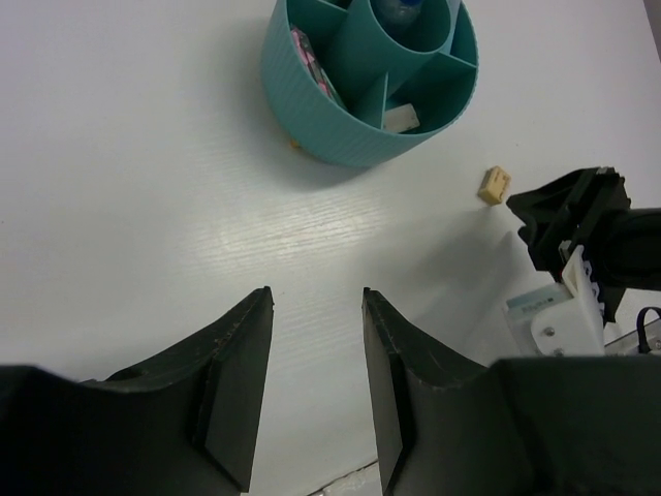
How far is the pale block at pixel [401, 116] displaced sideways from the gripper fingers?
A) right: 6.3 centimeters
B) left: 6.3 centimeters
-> A) right: 6.3 centimeters
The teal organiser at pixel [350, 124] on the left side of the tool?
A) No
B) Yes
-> A) No
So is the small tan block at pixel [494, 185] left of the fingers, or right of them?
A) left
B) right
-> B) right
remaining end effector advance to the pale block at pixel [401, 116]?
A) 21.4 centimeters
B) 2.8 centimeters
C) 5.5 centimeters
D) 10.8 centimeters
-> A) 21.4 centimeters
